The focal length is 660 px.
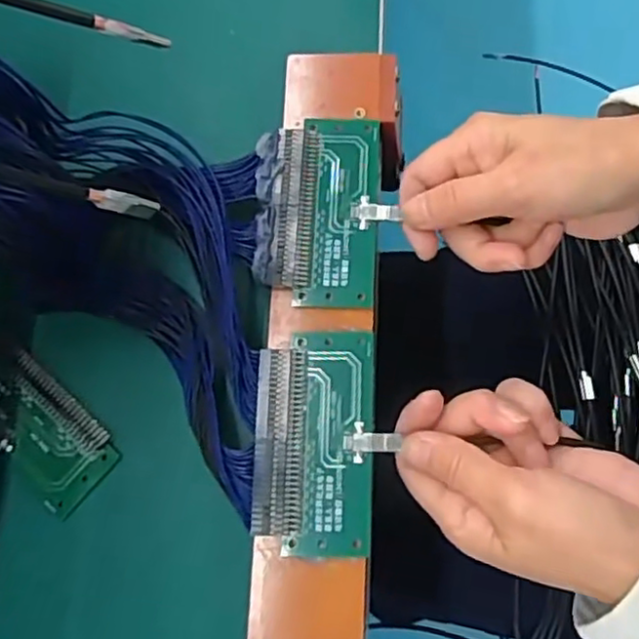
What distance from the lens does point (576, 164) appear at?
0.271m

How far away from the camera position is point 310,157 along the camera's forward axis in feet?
1.079

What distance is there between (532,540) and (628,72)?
7.601ft

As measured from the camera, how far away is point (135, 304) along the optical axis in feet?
1.086

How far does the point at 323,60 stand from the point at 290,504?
22.3 centimetres

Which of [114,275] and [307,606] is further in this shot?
[114,275]

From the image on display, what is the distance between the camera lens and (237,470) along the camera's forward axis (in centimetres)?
30.2

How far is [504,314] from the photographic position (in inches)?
17.05

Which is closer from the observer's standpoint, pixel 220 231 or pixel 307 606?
pixel 307 606

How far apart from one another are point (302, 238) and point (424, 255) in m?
0.060

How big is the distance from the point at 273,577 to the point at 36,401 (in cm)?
13.8

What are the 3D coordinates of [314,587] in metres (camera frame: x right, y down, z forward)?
(0.000, 0.115, 0.295)

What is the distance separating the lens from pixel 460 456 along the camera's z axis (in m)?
0.280

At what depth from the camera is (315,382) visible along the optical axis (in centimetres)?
30.9

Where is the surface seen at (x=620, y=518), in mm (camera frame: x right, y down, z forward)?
(119, 77, 250)

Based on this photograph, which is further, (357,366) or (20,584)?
(20,584)

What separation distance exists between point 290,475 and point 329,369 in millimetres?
50

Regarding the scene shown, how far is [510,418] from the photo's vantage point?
27.5 centimetres

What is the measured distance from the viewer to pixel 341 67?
34.1 cm

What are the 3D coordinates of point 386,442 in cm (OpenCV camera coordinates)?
(3.2, 5.5, 30.0)

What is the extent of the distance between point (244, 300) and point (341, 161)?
3.35 inches
